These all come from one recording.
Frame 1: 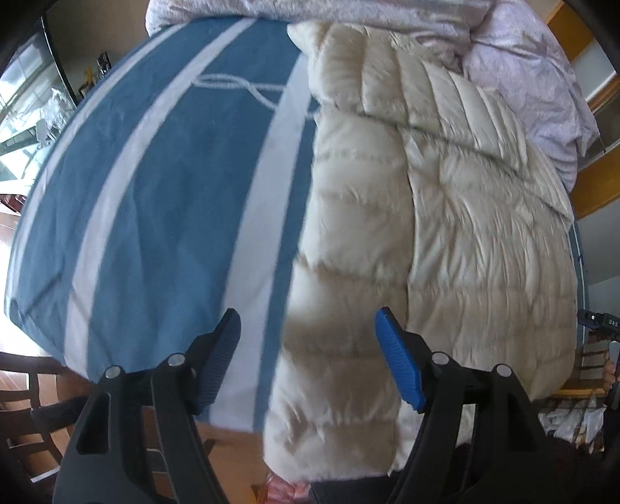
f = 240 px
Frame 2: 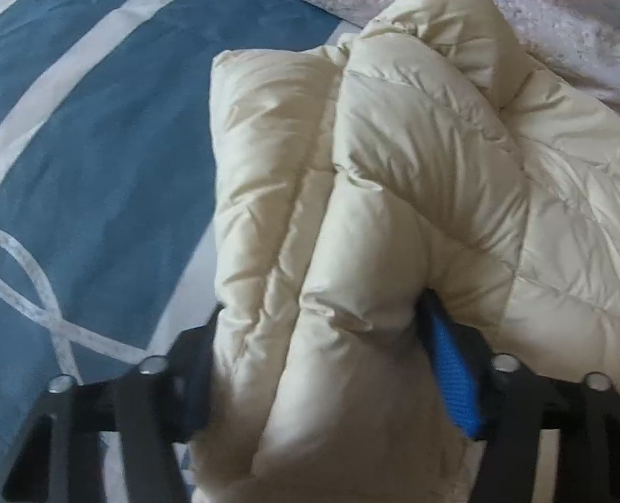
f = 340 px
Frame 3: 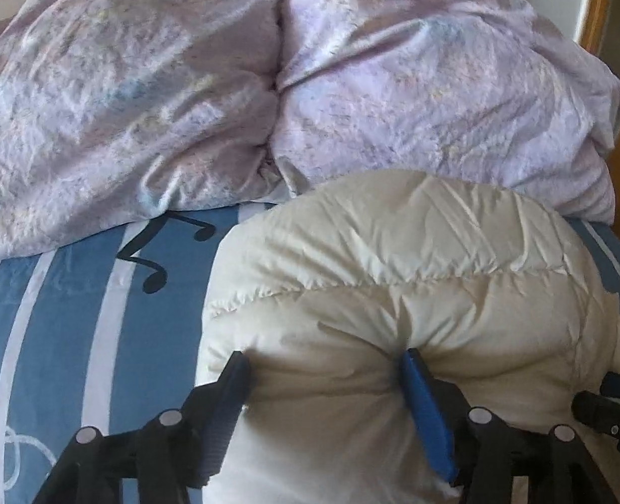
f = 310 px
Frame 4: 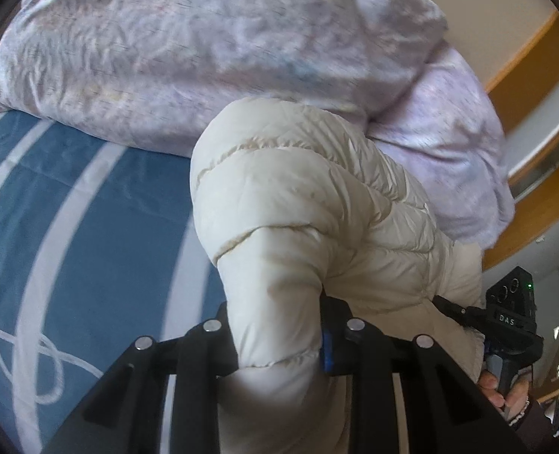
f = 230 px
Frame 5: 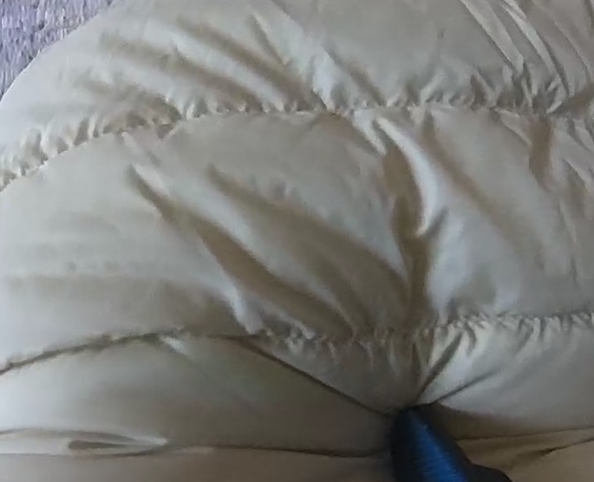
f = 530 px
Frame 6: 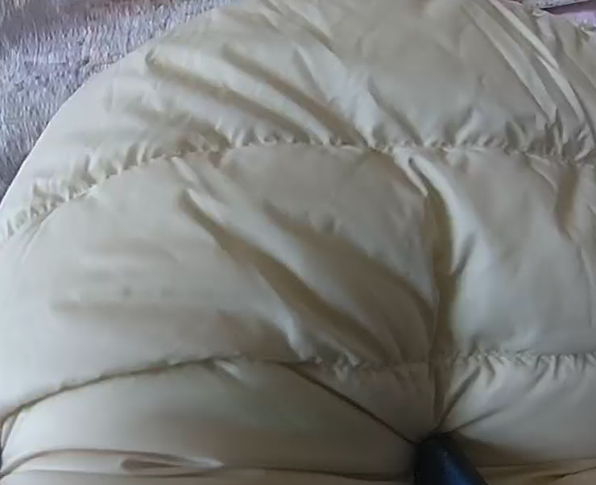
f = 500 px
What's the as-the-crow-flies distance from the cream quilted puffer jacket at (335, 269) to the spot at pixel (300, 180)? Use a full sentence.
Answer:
The 3D distance between the cream quilted puffer jacket at (335, 269) and the spot at pixel (300, 180) comes to 17 millimetres.
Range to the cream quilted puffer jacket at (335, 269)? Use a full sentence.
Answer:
The cream quilted puffer jacket at (335, 269) is at a depth of 86 millimetres.
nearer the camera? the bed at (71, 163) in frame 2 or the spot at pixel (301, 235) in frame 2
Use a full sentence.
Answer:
Measured from the camera, the closer of the bed at (71, 163) in frame 2 and the spot at pixel (301, 235) in frame 2 is the spot at pixel (301, 235) in frame 2.
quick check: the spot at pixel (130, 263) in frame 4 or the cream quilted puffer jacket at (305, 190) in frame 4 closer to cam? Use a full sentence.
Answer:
Weighing the spot at pixel (130, 263) in frame 4 against the cream quilted puffer jacket at (305, 190) in frame 4 for camera distance, the nearer is the cream quilted puffer jacket at (305, 190) in frame 4.
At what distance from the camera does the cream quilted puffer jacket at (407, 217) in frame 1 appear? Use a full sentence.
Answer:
The estimated depth of the cream quilted puffer jacket at (407, 217) in frame 1 from the camera is 153 millimetres.
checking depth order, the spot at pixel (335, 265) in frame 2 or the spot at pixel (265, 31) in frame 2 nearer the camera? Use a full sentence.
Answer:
Of the spot at pixel (335, 265) in frame 2 and the spot at pixel (265, 31) in frame 2, the shallower in depth is the spot at pixel (335, 265) in frame 2.
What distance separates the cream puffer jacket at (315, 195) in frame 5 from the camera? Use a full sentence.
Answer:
The z-distance from the camera to the cream puffer jacket at (315, 195) in frame 5 is 90 millimetres.
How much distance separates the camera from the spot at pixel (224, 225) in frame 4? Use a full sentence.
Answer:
The camera sees the spot at pixel (224, 225) in frame 4 at a depth of 96 millimetres.
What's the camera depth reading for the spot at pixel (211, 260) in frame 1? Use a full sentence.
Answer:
The depth of the spot at pixel (211, 260) in frame 1 is 146 millimetres.
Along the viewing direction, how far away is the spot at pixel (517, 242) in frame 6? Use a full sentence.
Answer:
The spot at pixel (517, 242) in frame 6 has a depth from the camera of 92 millimetres.
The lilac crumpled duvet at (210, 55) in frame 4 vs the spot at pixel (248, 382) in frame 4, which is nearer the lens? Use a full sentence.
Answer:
Of the lilac crumpled duvet at (210, 55) in frame 4 and the spot at pixel (248, 382) in frame 4, the camera is closer to the spot at pixel (248, 382) in frame 4.
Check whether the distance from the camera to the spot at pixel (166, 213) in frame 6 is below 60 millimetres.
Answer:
No
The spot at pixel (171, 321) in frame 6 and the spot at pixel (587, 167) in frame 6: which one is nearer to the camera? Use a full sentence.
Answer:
In the depth comparison of the spot at pixel (171, 321) in frame 6 and the spot at pixel (587, 167) in frame 6, the closer one is the spot at pixel (171, 321) in frame 6.
